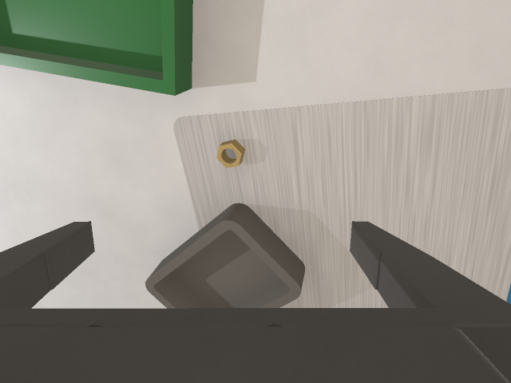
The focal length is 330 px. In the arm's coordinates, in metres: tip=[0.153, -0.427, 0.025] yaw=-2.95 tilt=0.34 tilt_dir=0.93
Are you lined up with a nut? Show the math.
Nut: pixel (227, 159)
Spot straight below the gripper: (272, 152)
Gap right in the image ≈ -0.030 m
Gap up in the image ≈ -0.007 m
Image right, in the arm's axes = (cos(yaw), sin(yaw)) = (cos(-2.95), sin(-2.95)) = (-0.982, -0.190)
Image up, in the arm's axes = (-sin(yaw), cos(yaw)) = (0.190, -0.982)
Move = gap right * image right + gap up * image up = -0.030 * (-0.982, -0.190) + (-0.007) * (0.190, -0.982) = (0.028, 0.013) m
Goal = tip + move = (0.153, -0.427) + (0.028, 0.013) = (0.181, -0.414) m
Length of the move = sqrt(0.028^2 + 0.013^2) = 0.031 m
Lined up (within 0.02 m)? 0.031 >= 0.02, so no
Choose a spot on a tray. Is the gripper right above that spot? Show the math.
Tray: pixel (229, 266)
Spot straight below the gripper: (272, 152)
Gap right in the image ≈ -0.033 m
Gap up in the image ≈ -0.102 m
Image right, in the arm's axes = (cos(yaw), sin(yaw)) = (cos(-2.95), sin(-2.95)) = (-0.982, -0.190)
Image up, in the arm's axes = (-sin(yaw), cos(yaw)) = (0.190, -0.982)
Move = gap right * image right + gap up * image up = -0.033 * (-0.982, -0.190) + (-0.102) * (0.190, -0.982) = (0.013, 0.106) m
Goal = tip + move = (0.153, -0.427) + (0.013, 0.106) = (0.166, -0.321) m
Length of the move = sqrt(0.013^2 + 0.106^2) = 0.107 m
Lined up (within 0.02 m)? 0.107 >= 0.02, so no
